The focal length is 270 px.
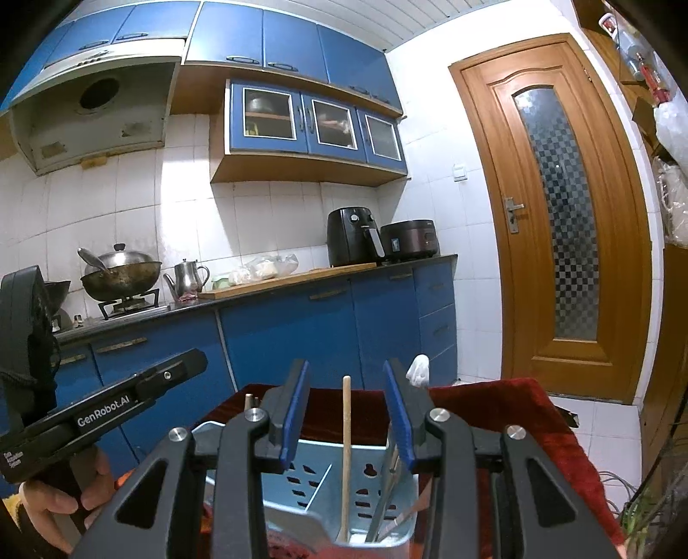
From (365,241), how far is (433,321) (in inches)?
20.97

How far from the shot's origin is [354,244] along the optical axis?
1.195 meters

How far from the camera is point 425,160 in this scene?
4.497 ft

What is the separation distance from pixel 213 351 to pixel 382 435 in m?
0.515

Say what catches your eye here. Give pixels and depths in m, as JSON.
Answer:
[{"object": "wooden stick", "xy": [346, 452], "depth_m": 0.158}, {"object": "light blue slotted utensil holder", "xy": [335, 482], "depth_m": 0.169}, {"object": "red cloth", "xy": [516, 409], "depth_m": 0.285}]

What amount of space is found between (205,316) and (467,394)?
62.8cm

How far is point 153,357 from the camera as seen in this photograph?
53.2 centimetres

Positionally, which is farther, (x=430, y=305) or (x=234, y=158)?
(x=430, y=305)

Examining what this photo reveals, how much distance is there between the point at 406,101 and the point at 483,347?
5.263 ft

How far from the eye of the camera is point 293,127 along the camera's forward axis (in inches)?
38.52

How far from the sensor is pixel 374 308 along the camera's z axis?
3.340 feet

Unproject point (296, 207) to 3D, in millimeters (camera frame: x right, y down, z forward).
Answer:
(-262, -488, 1352)

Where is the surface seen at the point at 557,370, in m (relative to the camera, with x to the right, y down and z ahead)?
(1.093, 0.369, 0.996)

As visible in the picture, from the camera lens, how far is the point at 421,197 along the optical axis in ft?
4.830

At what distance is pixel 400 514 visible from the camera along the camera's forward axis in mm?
128

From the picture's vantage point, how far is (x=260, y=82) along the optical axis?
2.791 ft

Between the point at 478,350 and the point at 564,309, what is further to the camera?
the point at 478,350

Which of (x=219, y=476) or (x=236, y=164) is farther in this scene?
(x=236, y=164)
